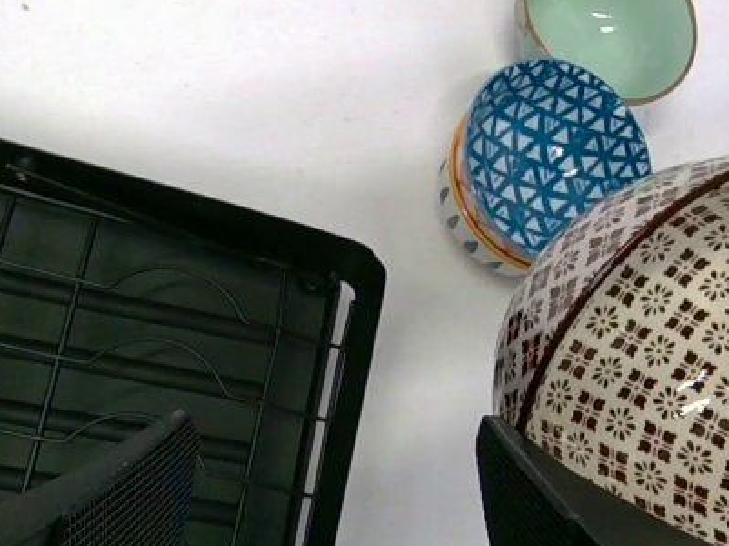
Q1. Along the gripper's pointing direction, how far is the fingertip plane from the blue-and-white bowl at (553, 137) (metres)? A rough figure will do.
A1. 0.29

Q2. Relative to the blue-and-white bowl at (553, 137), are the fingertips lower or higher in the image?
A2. lower

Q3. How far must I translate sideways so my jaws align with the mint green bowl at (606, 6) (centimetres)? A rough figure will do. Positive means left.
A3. -16

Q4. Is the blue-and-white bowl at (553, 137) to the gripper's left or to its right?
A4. right

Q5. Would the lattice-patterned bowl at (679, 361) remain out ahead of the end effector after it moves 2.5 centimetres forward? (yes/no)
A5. yes

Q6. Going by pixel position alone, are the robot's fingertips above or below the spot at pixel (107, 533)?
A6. above

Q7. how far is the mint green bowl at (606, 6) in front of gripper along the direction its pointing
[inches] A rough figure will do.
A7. 15

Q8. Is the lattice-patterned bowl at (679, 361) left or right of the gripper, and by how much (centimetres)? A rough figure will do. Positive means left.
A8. -10

